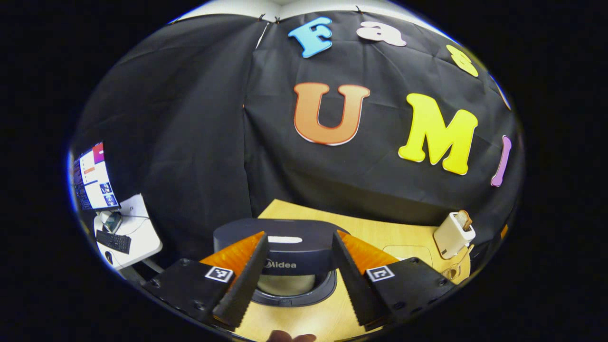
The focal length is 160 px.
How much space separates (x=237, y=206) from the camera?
826 mm

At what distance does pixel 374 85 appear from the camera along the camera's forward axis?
1.443 ft

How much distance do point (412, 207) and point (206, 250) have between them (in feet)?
4.01

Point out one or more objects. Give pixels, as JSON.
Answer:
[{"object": "dark rice cooker", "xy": [289, 280]}, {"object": "toaster", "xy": [454, 234]}, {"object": "monitor", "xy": [92, 175]}]

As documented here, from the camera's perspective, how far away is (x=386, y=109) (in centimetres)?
44.8

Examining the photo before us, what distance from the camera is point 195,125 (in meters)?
0.55

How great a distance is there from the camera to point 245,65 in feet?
1.91

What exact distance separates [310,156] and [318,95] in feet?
0.99

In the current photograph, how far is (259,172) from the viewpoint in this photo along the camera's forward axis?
79.6 cm

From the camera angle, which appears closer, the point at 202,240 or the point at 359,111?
the point at 359,111

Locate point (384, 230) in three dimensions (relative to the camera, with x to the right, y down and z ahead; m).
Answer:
(0.348, 0.277, 0.534)

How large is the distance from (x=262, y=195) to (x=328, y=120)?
58.2 cm

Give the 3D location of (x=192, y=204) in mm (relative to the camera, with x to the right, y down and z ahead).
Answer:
(-602, 189, 644)

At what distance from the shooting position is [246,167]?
2.643 feet

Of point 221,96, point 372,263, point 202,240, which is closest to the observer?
point 372,263

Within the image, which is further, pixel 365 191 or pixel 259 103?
pixel 259 103

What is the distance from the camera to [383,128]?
47.7 centimetres

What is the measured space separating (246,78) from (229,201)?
31.26 inches
